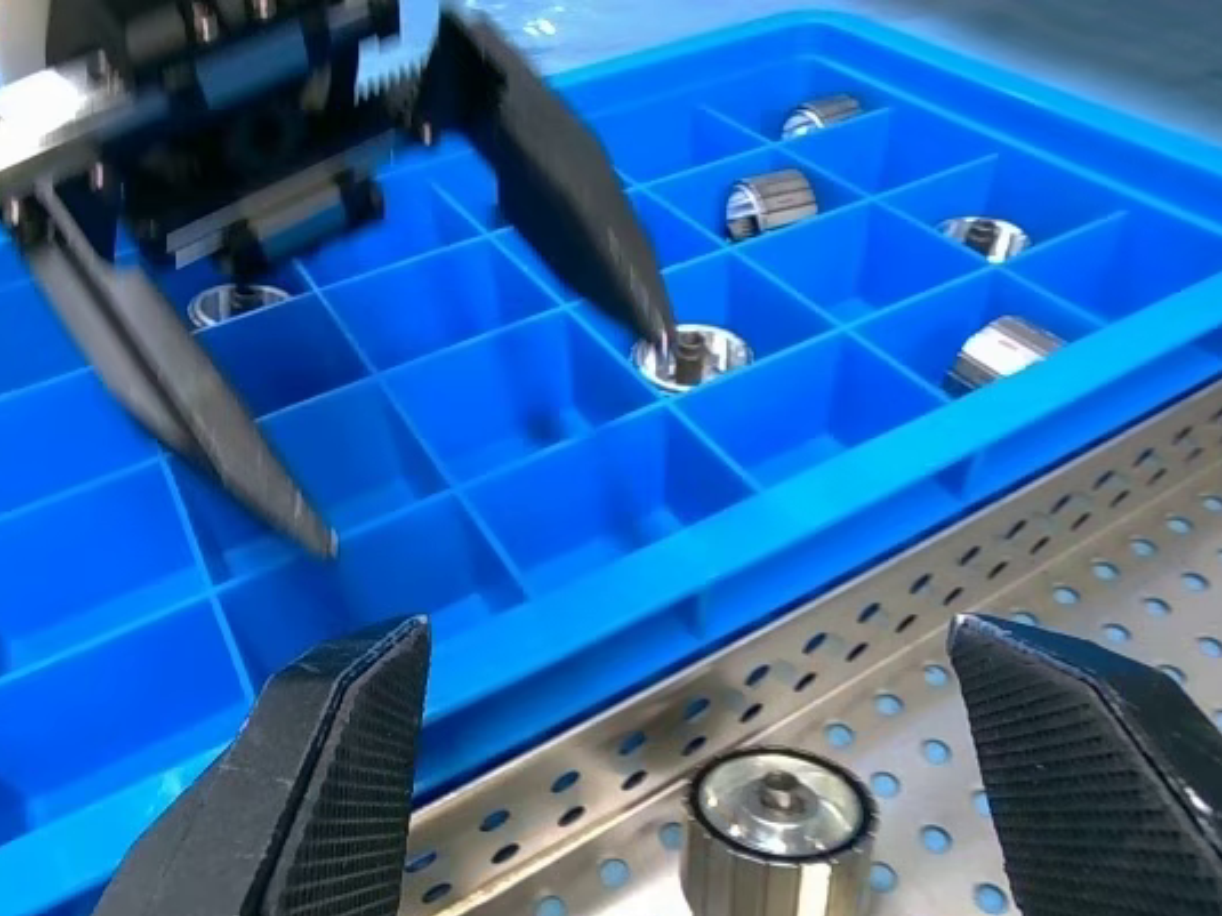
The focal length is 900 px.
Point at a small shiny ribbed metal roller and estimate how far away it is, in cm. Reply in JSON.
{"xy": [775, 199], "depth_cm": 28.6}
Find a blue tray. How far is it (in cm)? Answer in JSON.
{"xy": [81, 615], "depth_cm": 21.7}
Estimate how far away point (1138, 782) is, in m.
0.07
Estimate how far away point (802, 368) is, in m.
0.23
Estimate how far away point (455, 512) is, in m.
0.20
